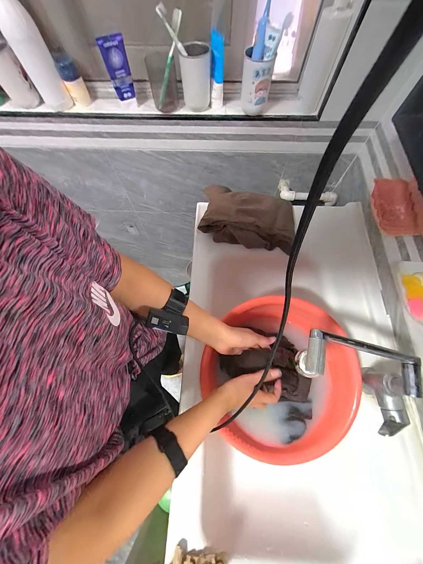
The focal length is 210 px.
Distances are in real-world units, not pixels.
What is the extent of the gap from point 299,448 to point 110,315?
509 mm

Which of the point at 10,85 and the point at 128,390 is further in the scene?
the point at 10,85

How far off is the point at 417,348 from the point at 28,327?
65.7 centimetres

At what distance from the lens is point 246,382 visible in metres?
0.39

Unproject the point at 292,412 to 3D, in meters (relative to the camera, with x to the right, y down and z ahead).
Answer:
(0.201, 0.323, 0.525)

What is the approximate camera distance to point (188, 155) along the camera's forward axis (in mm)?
750

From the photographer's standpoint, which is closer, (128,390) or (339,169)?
(128,390)

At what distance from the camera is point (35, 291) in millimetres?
198

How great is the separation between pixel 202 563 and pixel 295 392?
13.75 inches

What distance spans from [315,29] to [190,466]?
1.11m

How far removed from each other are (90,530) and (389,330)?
2.148ft

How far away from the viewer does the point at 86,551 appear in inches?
8.36

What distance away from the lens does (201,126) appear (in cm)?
66.7

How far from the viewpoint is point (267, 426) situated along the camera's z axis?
51.4 centimetres

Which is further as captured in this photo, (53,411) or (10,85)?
(10,85)

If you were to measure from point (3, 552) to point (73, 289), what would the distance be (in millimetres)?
217

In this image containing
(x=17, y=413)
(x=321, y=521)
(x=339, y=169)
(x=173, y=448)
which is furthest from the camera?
(x=339, y=169)

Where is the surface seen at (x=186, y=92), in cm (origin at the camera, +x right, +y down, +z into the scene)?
(-7.8, -59.3, 66.3)

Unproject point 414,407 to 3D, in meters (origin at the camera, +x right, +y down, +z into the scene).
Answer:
(0.428, 0.266, 0.447)

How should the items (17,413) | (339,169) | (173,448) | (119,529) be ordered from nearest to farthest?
(17,413) < (119,529) < (173,448) < (339,169)

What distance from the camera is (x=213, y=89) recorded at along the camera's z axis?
62.0 centimetres

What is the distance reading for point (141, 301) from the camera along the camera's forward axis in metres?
0.37

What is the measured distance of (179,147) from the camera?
72.8 cm
